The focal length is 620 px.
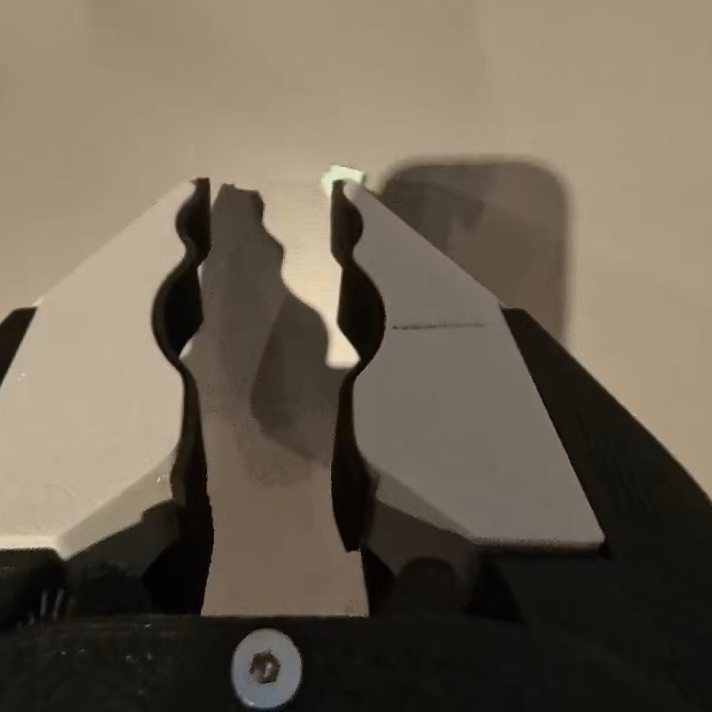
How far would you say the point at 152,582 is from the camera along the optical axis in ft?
0.568

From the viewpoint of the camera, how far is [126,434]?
0.245 ft

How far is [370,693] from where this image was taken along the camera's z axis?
55 mm

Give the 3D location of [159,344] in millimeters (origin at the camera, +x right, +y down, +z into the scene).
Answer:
(-29, -2, 86)

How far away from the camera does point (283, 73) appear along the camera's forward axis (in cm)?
15.9

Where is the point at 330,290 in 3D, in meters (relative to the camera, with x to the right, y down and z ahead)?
(-0.008, -0.019, 0.165)

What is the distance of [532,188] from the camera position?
0.527ft

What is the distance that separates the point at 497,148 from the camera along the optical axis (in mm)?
160

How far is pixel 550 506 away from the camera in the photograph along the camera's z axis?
0.244ft

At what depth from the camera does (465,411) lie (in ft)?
0.273

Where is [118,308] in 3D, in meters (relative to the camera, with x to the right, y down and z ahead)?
(-0.037, -0.008, 0.091)

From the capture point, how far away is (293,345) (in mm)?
167
